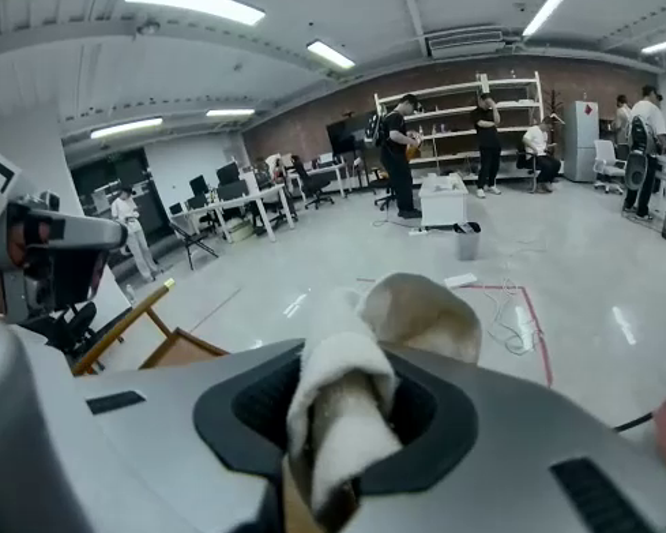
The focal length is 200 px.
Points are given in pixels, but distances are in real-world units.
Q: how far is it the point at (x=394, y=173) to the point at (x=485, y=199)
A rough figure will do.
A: 1.5 m.
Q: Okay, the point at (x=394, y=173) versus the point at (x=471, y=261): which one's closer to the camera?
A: The point at (x=471, y=261).
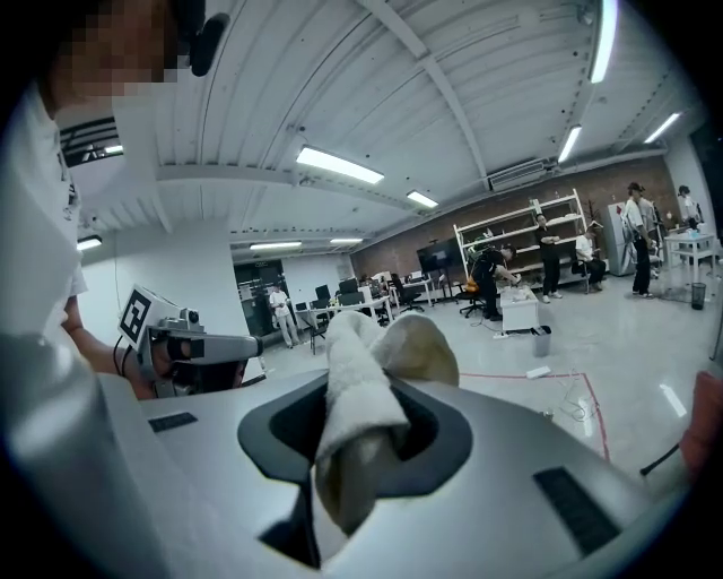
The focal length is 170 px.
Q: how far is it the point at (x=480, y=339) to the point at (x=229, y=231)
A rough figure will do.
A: 4.8 m.
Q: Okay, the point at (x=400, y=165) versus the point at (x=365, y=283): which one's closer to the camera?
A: The point at (x=400, y=165).
